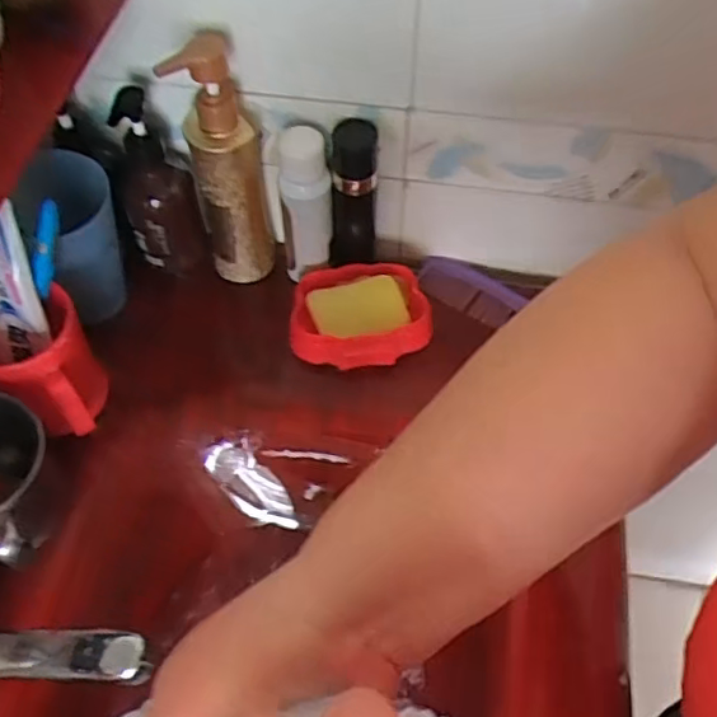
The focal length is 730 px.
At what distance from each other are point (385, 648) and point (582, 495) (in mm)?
96

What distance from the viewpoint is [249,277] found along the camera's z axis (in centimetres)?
66.5

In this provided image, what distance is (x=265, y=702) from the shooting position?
0.799 ft

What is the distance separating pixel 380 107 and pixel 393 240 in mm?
154

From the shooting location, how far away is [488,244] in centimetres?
65.7

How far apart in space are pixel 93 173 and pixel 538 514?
0.42 metres

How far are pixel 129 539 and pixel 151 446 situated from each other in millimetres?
75

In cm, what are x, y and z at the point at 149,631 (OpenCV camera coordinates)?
(-16.4, 21.4, 57.0)

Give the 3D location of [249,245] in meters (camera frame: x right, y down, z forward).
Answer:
(-0.095, -0.098, 0.634)

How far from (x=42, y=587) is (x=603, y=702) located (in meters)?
0.41

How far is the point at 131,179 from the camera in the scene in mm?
585

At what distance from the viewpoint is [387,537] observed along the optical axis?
0.27m

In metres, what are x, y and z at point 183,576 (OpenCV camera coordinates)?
(-0.142, 0.178, 0.592)

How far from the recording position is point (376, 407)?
2.078 feet

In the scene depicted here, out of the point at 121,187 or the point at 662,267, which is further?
the point at 121,187

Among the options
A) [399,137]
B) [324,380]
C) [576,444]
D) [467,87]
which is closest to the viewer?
[576,444]

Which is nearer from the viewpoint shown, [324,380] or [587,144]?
[587,144]

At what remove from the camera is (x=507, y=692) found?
496 mm

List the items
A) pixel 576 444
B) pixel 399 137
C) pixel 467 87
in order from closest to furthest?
1. pixel 576 444
2. pixel 467 87
3. pixel 399 137

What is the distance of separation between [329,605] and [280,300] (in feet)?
1.56

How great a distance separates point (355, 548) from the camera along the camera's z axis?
0.27 metres

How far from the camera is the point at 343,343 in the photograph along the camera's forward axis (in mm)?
604

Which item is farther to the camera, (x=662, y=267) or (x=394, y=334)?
(x=394, y=334)
